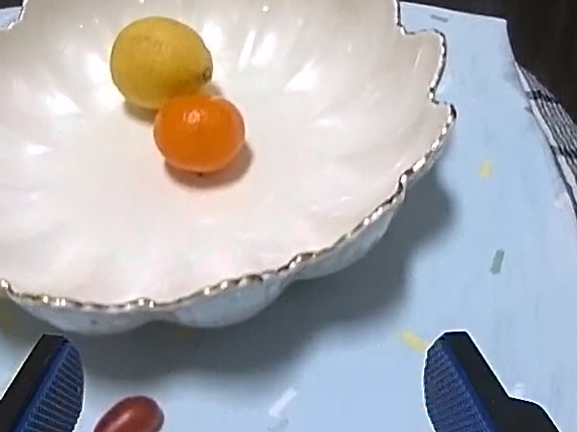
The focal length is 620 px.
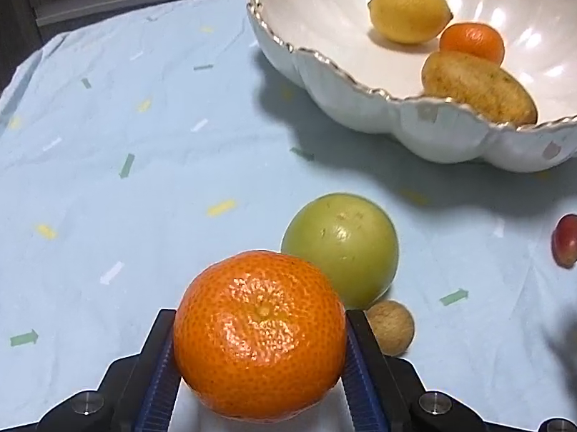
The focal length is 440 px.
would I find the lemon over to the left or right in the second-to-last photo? left
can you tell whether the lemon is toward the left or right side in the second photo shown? right
